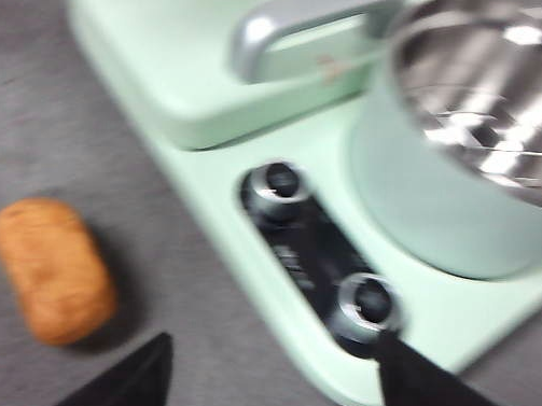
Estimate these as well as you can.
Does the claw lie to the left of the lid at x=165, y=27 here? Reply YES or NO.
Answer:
NO
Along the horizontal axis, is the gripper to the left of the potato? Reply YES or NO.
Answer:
NO
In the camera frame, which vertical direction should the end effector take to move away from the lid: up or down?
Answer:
down
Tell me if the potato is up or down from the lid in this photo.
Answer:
down
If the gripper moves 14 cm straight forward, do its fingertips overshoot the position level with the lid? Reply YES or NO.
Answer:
NO
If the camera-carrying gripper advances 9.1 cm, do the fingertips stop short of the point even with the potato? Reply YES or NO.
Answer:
YES
